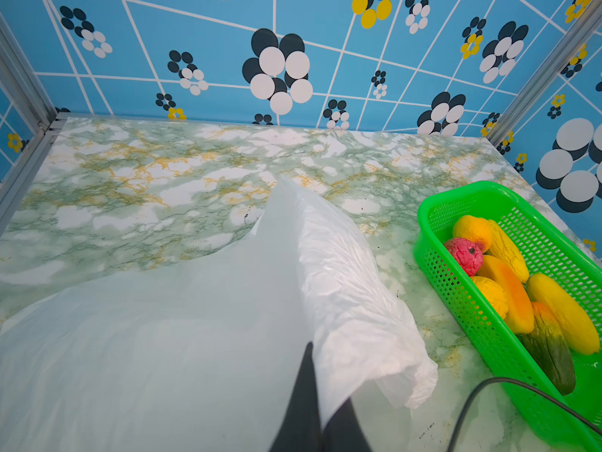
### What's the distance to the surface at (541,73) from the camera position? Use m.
0.635 m, roughly.

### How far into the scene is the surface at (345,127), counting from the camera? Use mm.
Somewhere near 686 mm.

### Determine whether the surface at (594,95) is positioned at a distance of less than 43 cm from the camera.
no

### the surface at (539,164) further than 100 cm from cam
no

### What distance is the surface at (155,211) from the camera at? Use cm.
It's roughly 42.6 cm from the lens.

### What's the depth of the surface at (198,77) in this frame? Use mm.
It's about 529 mm away.

